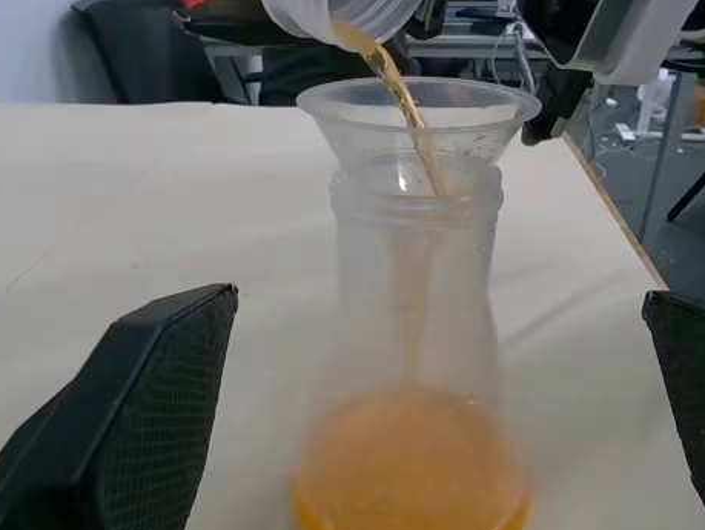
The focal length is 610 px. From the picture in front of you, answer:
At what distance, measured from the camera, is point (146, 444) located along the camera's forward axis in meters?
0.068

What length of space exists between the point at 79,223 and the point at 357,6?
34.8cm

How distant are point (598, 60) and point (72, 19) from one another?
96.4 centimetres

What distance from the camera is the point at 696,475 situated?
8.1 centimetres

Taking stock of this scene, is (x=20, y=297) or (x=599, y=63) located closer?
(x=599, y=63)

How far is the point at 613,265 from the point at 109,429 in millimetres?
366

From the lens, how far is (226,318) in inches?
3.89

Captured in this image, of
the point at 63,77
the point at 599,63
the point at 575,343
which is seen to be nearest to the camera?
the point at 599,63

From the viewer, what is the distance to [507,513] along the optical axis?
0.681 ft

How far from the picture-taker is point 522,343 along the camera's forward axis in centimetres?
30.0

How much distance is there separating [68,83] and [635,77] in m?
0.954

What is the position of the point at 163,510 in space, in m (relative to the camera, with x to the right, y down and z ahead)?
(-0.022, 0.029, 0.072)

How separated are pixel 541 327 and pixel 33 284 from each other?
294 mm

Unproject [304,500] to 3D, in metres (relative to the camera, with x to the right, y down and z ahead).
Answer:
(-0.016, 0.083, 0.214)

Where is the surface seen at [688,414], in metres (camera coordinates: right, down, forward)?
(0.049, 0.022, 0.084)

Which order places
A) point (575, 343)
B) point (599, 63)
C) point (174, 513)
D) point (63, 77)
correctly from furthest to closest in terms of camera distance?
point (63, 77)
point (575, 343)
point (599, 63)
point (174, 513)

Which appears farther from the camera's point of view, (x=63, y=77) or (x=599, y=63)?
(x=63, y=77)

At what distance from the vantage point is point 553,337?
12.07 inches

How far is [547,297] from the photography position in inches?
13.34

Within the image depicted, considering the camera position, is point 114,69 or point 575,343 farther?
point 114,69

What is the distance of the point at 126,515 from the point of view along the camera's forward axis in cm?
6.4

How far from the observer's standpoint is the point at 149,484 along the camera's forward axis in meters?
0.068

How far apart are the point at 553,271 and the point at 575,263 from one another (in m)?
0.020
